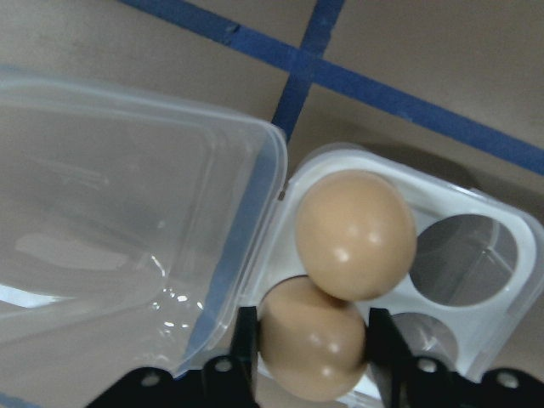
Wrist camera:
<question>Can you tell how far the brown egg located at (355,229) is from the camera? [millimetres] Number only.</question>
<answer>125</answer>
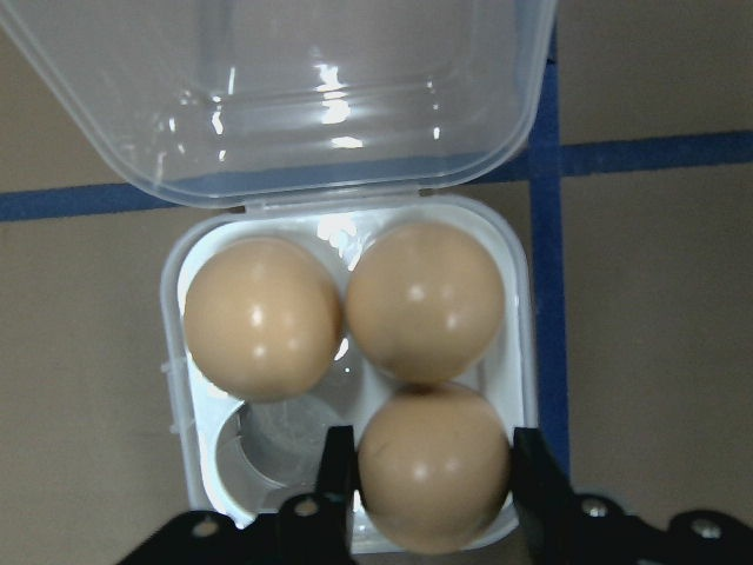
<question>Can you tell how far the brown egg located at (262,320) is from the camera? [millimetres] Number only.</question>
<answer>134</answer>
